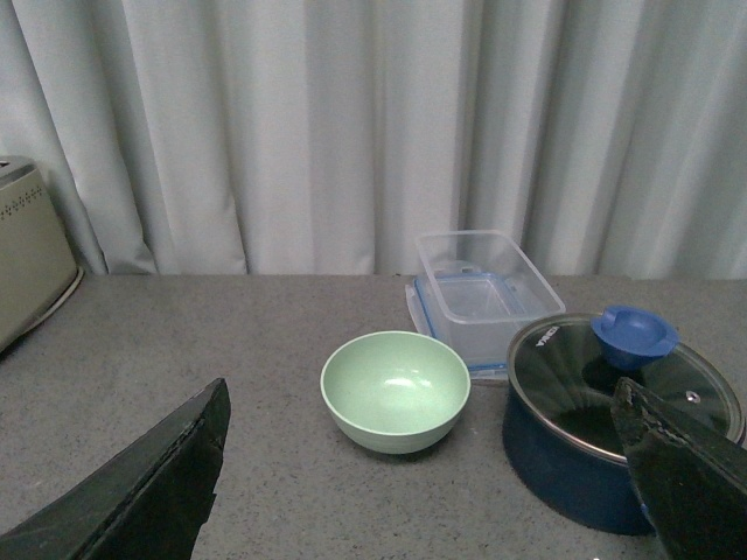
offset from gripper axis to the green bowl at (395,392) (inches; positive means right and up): [0.5, -10.2]
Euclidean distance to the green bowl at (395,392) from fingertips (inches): 14.9
